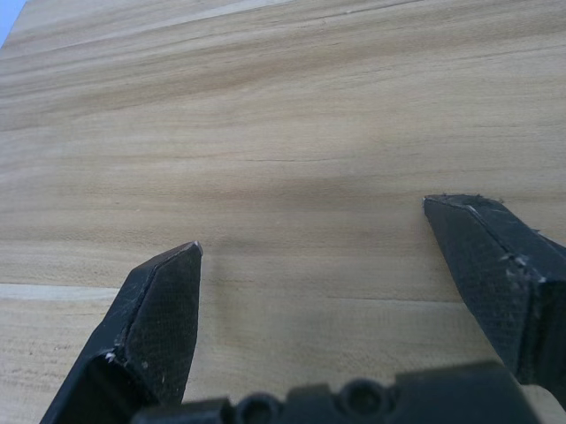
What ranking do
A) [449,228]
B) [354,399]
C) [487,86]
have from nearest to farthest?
[354,399]
[449,228]
[487,86]

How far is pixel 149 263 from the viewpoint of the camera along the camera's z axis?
0.084 m

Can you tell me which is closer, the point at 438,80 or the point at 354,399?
the point at 354,399

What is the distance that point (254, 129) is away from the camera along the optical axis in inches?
5.71

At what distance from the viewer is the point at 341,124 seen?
134 millimetres

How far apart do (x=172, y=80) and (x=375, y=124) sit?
0.345ft

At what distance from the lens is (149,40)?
194 millimetres

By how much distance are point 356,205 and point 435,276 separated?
0.109 feet

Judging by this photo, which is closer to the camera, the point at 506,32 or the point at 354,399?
the point at 354,399

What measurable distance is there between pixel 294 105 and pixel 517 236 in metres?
0.099

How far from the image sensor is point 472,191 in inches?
4.31

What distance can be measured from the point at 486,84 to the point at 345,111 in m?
0.051

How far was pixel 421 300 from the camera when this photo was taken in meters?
0.100

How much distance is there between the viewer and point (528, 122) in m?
0.115

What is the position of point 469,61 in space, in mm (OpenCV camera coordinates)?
(70, -57, 131)

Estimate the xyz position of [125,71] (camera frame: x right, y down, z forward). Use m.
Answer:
(-0.087, -0.077, 0.189)

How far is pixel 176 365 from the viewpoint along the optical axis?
7.7 centimetres

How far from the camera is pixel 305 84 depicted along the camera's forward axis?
5.80 inches

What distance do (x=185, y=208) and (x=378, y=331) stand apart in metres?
0.084

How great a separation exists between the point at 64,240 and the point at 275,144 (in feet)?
0.321

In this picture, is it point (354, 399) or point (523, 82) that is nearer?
point (354, 399)

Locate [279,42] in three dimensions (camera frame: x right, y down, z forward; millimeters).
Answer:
(-2, -79, 162)

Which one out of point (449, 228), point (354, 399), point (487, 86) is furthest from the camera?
point (487, 86)
